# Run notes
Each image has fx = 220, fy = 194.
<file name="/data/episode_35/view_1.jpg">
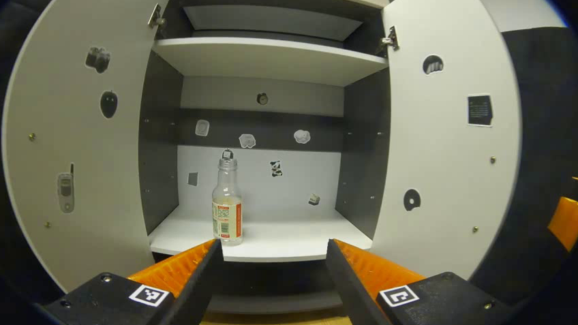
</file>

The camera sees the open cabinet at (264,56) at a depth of 397 millimeters.
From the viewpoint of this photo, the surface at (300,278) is 550 millimeters away.
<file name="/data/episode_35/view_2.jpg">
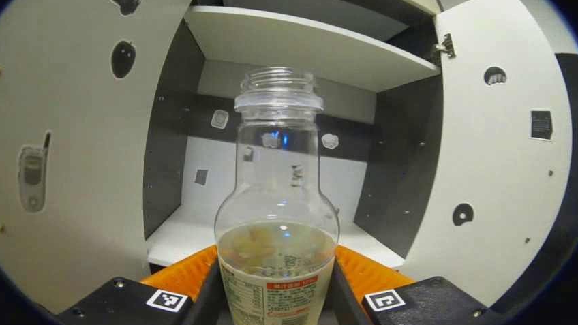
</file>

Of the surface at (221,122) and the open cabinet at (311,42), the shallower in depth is the open cabinet at (311,42).
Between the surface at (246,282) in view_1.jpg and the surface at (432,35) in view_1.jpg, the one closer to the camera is the surface at (432,35) in view_1.jpg.
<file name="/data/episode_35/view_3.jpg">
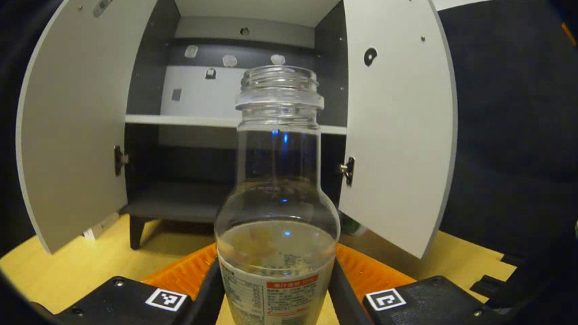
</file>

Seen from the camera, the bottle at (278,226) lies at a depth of 85 millimeters.
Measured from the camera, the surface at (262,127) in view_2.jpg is 89 millimeters away.
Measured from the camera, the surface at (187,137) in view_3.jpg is 579 millimeters away.
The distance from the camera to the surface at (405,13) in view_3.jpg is 223 millimeters.
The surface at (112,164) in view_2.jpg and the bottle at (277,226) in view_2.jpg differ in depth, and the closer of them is the bottle at (277,226) in view_2.jpg.
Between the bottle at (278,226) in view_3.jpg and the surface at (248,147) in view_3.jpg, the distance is 40 millimeters.
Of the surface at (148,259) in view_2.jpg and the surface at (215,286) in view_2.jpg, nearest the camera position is the surface at (215,286) in view_2.jpg.
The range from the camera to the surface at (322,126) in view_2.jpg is 553 millimeters.
